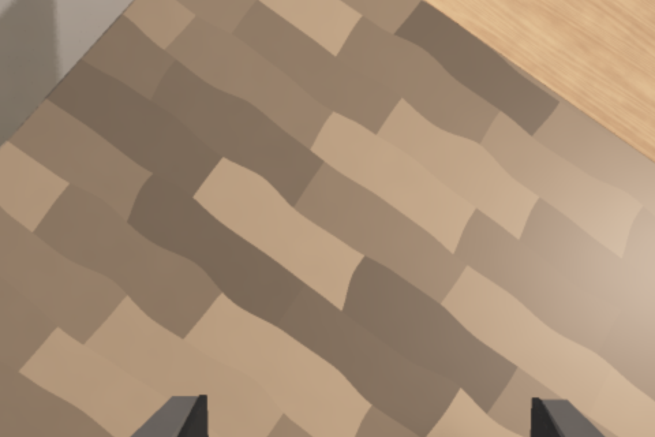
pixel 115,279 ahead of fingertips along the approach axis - 9.8 inches
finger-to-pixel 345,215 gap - 11.2 inches
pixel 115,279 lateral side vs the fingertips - Left
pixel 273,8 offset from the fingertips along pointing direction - 12.7 inches
